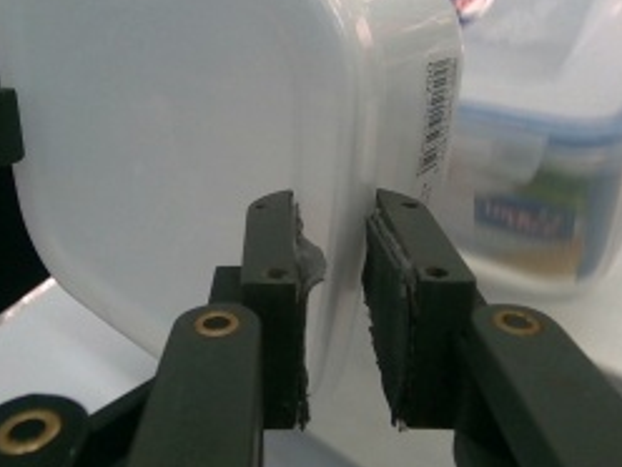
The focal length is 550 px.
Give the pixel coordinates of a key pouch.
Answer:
no key pouch in this image
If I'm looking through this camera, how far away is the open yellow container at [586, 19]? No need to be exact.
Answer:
not in this picture
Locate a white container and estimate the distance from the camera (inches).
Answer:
[184, 116], 5 inches
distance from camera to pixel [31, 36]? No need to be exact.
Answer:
approximately 6 inches
